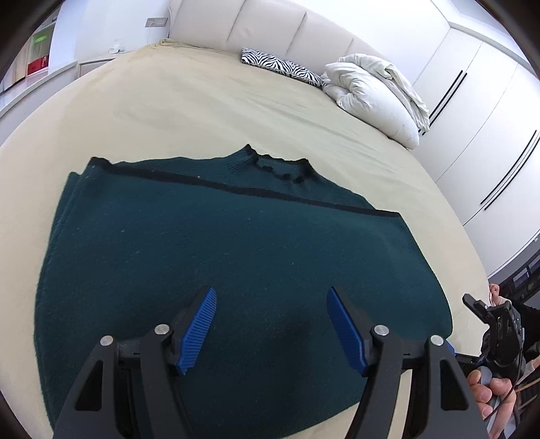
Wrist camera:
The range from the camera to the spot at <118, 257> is 110 mm.
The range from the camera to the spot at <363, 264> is 205 mm.
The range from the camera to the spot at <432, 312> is 207 mm.
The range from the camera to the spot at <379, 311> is 179 mm.
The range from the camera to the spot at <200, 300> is 94 mm.
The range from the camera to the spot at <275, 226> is 186 mm.
